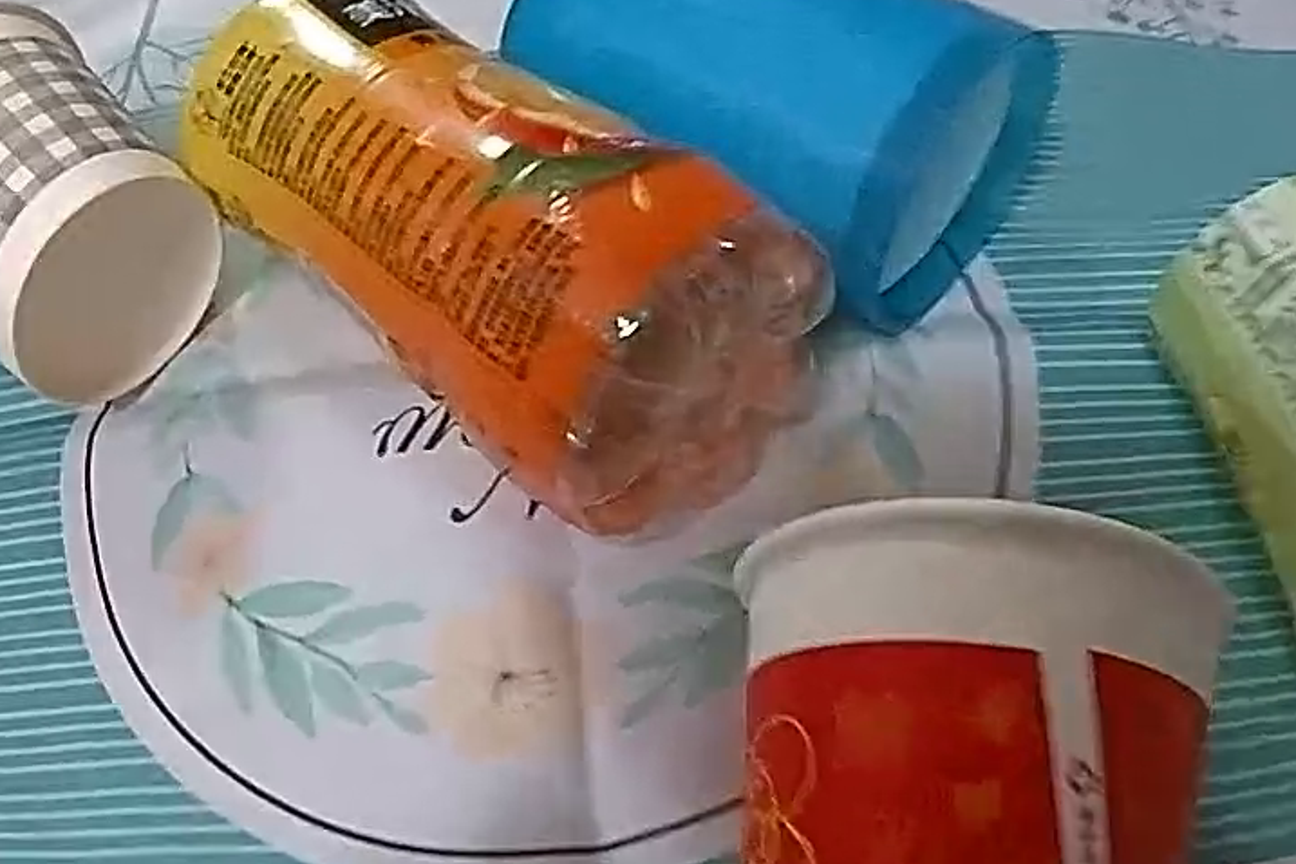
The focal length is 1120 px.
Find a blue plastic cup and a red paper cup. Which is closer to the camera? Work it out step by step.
Blue plastic cup: pixel (792, 96), depth ≈ 18.1 cm
Red paper cup: pixel (955, 835), depth ≈ 11.8 cm
Comparison: 11.8 < 18.1
Closer to the camera: red paper cup
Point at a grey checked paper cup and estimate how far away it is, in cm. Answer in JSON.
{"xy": [28, 197], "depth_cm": 16.4}
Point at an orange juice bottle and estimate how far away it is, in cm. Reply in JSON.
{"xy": [485, 259], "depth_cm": 15.7}
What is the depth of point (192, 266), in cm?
20.1
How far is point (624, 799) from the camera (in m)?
0.18
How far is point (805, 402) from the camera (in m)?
0.21
